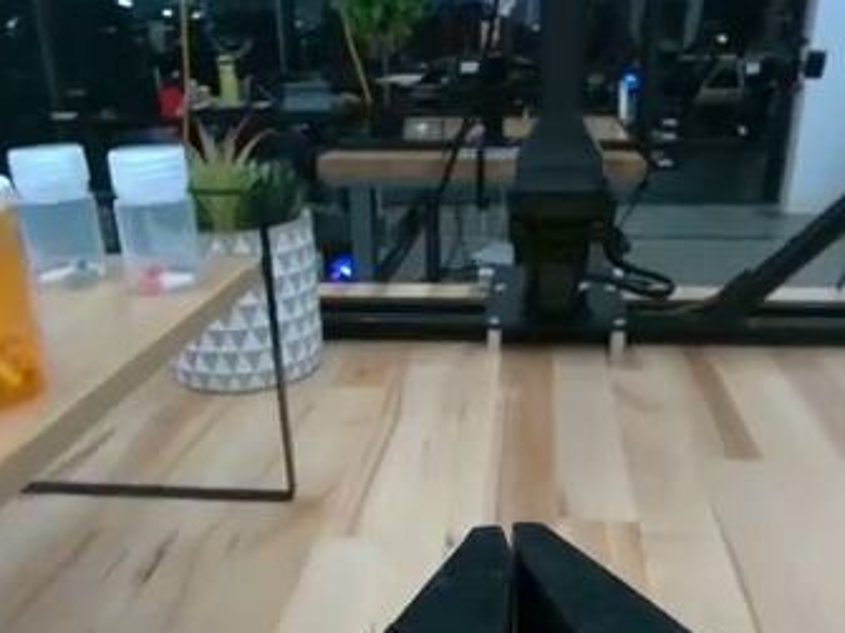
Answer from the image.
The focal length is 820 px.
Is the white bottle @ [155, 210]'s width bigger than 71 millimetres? No.
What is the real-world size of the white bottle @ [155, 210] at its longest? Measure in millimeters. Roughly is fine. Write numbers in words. Sixty-one millimetres.
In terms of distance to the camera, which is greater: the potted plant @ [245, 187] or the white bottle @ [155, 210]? The potted plant.
